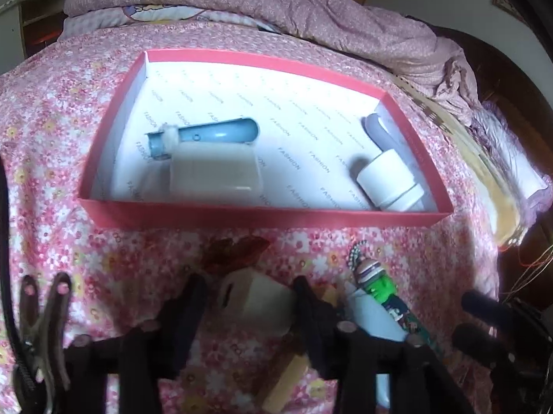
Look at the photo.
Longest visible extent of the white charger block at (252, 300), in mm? 37 mm.
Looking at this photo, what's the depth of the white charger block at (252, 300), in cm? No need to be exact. 9 cm.
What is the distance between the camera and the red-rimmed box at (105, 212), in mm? 108 mm.
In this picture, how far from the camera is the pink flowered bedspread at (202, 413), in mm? 89 mm.
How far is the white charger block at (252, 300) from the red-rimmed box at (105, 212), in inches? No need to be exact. 3 in.
